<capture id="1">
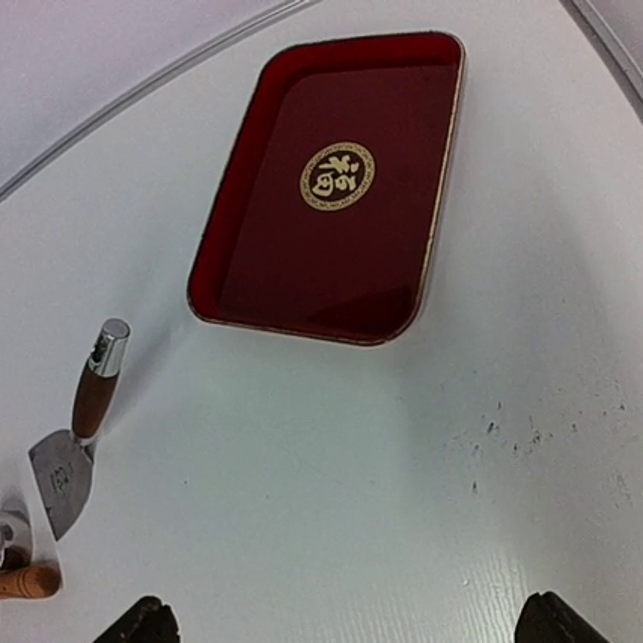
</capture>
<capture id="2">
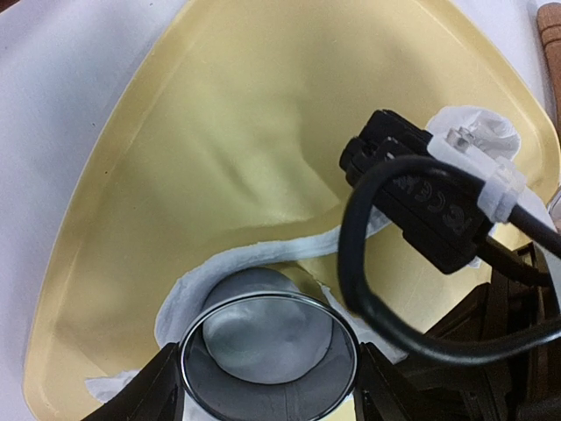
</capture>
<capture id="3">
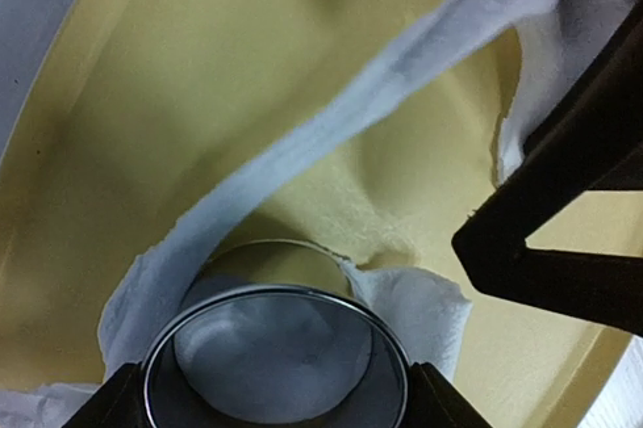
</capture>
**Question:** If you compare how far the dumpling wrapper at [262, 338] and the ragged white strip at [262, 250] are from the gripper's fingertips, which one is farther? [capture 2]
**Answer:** the ragged white strip

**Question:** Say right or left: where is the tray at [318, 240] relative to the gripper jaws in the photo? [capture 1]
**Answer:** left

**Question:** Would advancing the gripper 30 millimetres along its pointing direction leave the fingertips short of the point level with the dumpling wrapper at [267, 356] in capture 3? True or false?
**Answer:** false

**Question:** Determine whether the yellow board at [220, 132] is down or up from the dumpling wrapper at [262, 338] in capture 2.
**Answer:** up

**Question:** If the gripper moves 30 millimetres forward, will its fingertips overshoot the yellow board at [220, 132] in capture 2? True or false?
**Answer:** false

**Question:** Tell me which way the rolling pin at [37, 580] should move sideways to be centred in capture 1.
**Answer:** right

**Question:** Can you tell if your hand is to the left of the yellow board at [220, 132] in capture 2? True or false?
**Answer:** false

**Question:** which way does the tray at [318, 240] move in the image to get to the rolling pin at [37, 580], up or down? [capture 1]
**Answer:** down

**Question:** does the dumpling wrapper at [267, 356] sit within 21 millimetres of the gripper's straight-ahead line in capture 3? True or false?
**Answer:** true

